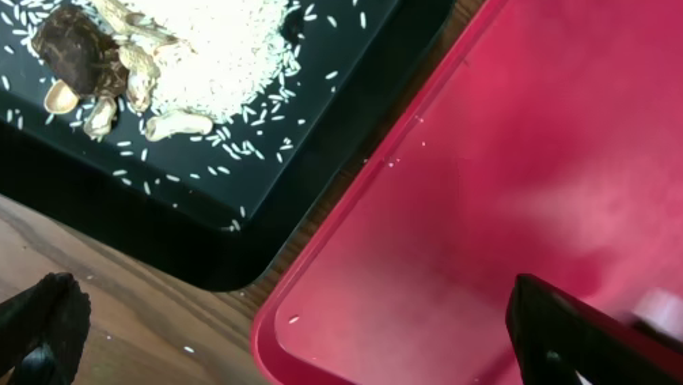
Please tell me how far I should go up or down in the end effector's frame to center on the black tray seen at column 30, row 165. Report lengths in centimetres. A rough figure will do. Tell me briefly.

Shift 3 cm down.

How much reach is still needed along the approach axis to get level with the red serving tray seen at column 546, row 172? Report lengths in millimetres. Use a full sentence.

In the gripper's forward direction, the gap from the tips to the red serving tray seen at column 546, row 172 measures 144 mm.

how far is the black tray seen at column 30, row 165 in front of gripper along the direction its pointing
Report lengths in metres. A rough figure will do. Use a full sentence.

Moving straight along its axis, the tool tip reaches the level of the black tray seen at column 30, row 165 after 0.11 m.

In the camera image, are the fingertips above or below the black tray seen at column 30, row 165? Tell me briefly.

In the camera image, the fingertips are below the black tray seen at column 30, row 165.

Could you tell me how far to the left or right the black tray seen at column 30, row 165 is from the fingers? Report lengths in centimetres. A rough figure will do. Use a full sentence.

For the fingers to line up with the black tray seen at column 30, row 165, the hand should shift 13 cm to the left.

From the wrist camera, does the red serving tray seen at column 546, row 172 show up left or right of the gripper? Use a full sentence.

Horizontally, the red serving tray seen at column 546, row 172 is offset from the gripper to the right.

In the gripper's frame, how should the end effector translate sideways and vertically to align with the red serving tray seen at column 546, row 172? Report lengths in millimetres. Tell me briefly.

Move 141 mm to the right and 52 mm down.

